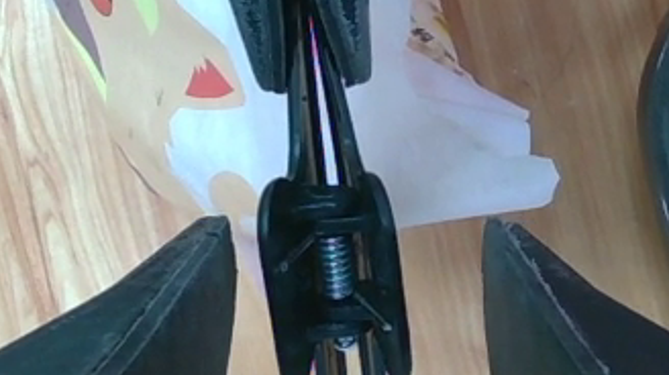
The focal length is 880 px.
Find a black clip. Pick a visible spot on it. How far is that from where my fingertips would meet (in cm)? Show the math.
Where the fingertips would meet: at (323, 243), depth ≈ 14.9 cm
Black clip: at (327, 229), depth ≈ 13.8 cm
Ahead = object depth - fingertip depth = 13.8 - 14.9 = -1.1 cm
Right of the fingertips ≈ 0.1 cm
Down from the fingertips ≈ -0.4 cm
Distance = sqrt(ahead^2 + right^2 + down^2) = sqrt((-1.1)^2 + 0.1^2 + (-0.4)^2) = 1.2 cm
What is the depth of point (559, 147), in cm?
38.4
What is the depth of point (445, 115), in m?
0.186
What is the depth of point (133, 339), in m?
0.092
